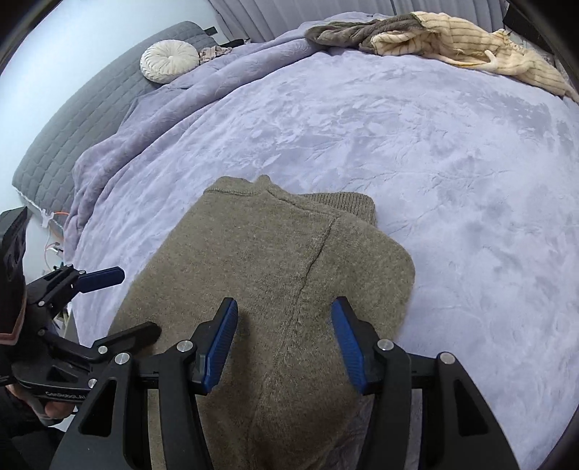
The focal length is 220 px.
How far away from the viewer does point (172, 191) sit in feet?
1.049

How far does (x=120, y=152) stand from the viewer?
18.53 inches

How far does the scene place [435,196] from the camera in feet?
0.501

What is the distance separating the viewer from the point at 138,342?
0.121 metres

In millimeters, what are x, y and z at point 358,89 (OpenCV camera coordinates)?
(115, -241, 263)

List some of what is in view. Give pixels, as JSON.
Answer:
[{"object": "round white cushion", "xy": [168, 65]}]

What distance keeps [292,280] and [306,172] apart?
0.455 ft

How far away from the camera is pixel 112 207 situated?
428 mm

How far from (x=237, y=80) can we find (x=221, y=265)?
56.1cm

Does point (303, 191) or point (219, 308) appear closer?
point (219, 308)

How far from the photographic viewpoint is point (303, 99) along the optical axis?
11.90 inches

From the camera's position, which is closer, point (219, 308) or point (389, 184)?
point (219, 308)

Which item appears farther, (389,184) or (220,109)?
(220,109)

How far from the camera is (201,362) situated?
6.8 cm

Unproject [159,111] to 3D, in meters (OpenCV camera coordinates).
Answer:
(-0.353, -0.383, 0.470)

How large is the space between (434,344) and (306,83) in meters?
0.433

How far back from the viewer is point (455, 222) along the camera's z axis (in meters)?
0.135
